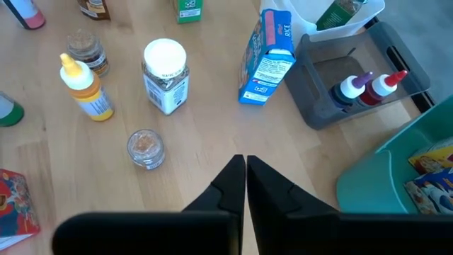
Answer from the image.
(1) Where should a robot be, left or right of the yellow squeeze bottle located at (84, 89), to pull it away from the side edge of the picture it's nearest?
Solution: Right.
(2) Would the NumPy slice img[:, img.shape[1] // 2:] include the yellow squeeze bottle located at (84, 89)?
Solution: No.
